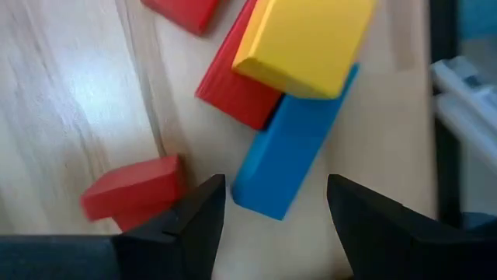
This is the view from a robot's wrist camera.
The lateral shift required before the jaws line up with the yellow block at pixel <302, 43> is 0.3 centimetres to the right.
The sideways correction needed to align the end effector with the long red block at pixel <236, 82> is 1.5 centimetres to the left.
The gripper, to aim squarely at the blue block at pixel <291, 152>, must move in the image up.
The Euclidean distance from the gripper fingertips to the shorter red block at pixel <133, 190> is 5.6 centimetres.
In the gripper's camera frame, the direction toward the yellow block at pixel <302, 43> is up.
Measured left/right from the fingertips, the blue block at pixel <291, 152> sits 0.6 centimetres to the right.
